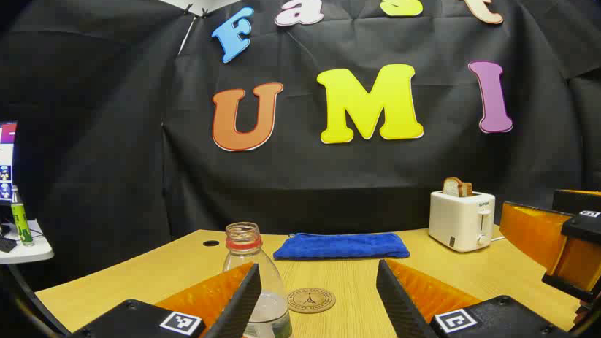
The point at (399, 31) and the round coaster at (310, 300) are 1023 millimetres apart.
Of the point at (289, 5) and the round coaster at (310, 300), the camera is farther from the point at (289, 5).
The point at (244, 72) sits 838 millimetres from the camera.
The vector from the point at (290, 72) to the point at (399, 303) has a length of 866 millimetres.
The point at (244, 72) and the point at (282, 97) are 222 millimetres apart.
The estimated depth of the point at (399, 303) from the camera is 89 millimetres.
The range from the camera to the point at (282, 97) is 795 millimetres.
